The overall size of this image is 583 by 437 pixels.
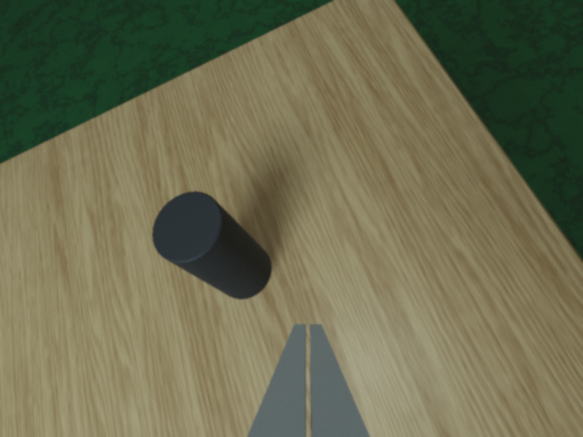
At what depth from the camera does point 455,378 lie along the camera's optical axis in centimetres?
24.0

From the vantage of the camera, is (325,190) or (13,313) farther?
(13,313)

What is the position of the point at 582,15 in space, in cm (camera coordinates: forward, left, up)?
(104.0, -70.3, 48.9)

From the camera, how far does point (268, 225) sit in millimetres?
309

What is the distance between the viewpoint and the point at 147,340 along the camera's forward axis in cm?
29.8

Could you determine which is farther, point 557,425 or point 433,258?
point 433,258

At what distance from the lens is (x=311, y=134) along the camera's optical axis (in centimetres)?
33.0

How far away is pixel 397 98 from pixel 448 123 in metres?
0.043

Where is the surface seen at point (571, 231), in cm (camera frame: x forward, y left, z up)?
(85.7, -55.8, -2.6)

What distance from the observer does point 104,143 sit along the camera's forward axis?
384mm

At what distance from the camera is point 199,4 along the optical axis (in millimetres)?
1435

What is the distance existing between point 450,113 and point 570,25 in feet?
3.282

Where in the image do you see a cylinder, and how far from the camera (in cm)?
[210,245], 21.6 cm

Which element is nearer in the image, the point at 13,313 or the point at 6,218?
the point at 13,313

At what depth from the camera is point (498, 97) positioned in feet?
3.324

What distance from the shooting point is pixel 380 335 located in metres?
0.260

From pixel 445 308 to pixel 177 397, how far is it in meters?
0.178

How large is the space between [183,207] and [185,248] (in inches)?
0.95
